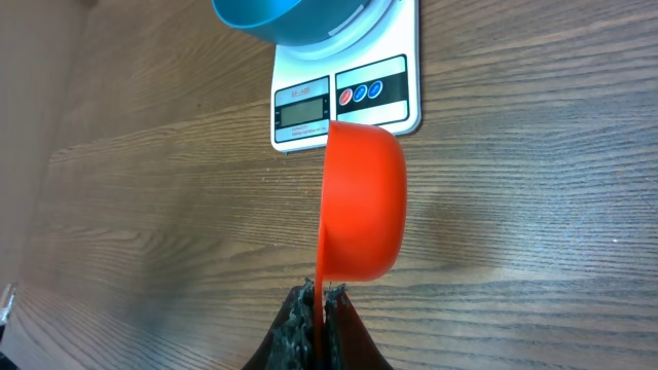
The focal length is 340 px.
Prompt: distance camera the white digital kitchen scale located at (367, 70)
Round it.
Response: 29 cm.

